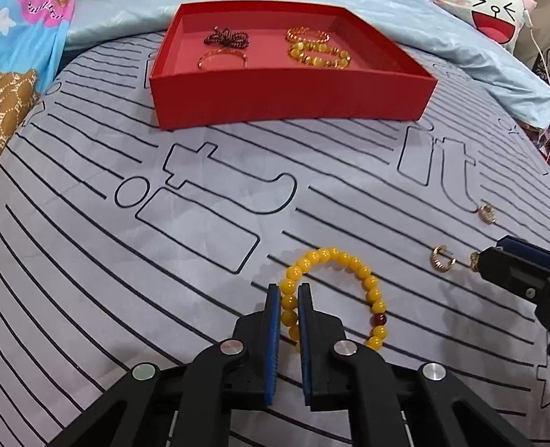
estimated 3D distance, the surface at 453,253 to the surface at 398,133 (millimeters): 120
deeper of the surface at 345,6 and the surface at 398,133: surface at 345,6
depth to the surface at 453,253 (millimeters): 170
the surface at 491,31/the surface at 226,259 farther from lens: surface at 491,31
